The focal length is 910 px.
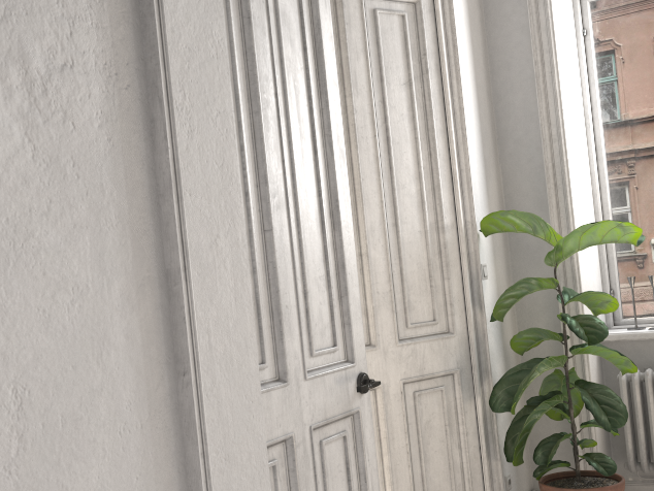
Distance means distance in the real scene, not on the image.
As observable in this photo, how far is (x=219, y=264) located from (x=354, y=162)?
1.56 metres

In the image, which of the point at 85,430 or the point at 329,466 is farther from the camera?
the point at 329,466

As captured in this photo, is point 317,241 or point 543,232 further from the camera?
point 543,232

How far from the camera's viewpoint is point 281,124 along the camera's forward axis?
10.2ft

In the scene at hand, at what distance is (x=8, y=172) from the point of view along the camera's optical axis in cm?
201

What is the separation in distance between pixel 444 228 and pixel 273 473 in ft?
6.11

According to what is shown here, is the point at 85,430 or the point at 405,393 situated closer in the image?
the point at 85,430

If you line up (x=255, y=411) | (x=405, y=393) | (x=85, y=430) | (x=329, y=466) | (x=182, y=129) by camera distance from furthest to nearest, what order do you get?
1. (x=405, y=393)
2. (x=329, y=466)
3. (x=255, y=411)
4. (x=182, y=129)
5. (x=85, y=430)

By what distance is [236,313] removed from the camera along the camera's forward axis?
8.99ft

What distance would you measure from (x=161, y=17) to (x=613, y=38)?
3.49 metres

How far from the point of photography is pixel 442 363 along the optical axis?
4.33 meters

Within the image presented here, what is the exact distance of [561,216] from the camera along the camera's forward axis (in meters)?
4.95

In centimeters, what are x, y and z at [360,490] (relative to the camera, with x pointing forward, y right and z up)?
(340, 12, -91)

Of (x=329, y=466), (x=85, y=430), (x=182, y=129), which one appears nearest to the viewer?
(x=85, y=430)

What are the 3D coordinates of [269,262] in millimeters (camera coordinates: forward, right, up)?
(2994, -188, -56)

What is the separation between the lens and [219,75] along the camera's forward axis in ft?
9.17

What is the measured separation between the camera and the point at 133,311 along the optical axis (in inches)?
91.7

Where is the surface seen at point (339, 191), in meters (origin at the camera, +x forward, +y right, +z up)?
(3.46, 0.05, 0.20)

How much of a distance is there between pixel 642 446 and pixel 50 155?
3.78m

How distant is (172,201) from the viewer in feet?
8.03

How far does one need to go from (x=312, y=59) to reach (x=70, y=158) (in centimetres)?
144

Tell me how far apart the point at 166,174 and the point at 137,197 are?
0.11 meters

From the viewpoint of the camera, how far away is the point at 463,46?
15.7 feet
